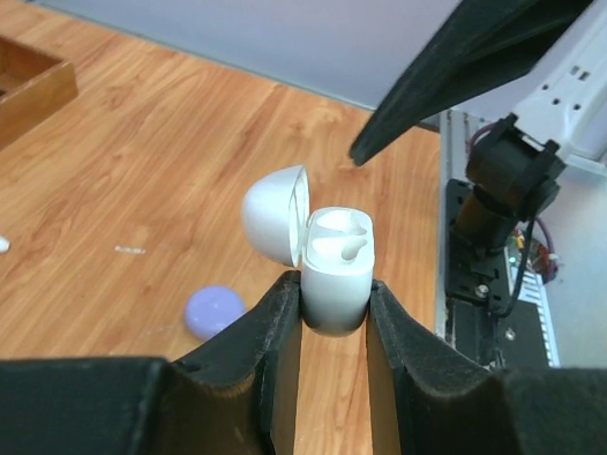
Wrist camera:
Estimate the camera's range to point (195, 28).
=> Approx. 76.6 centimeters
Between point (193, 35) and the white charging case at (336, 285), which is at greater depth?
=> Point (193, 35)
How far is point (455, 25) from me, looking through this camera?
=> Approx. 10.8 centimeters
Compare point (92, 118) with point (32, 10): which one is closer to the camera?
=> Point (92, 118)
please estimate depth for point (82, 104)
=> Approx. 55.9 centimeters
